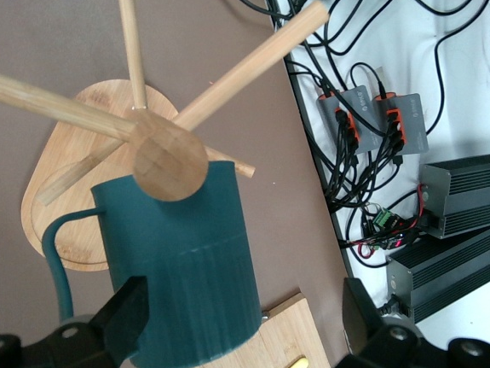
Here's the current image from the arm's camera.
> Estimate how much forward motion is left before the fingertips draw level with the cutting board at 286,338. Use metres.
0.321 metres
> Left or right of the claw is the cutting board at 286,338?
Right
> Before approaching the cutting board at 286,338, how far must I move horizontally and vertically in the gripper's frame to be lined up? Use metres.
Right: 0.041 metres, then down: 0.222 metres
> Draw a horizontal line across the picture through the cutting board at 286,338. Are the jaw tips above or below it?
Above
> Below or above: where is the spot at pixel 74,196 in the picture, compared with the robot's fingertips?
Above
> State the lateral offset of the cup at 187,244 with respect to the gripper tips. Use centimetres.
Left: 2.5 centimetres
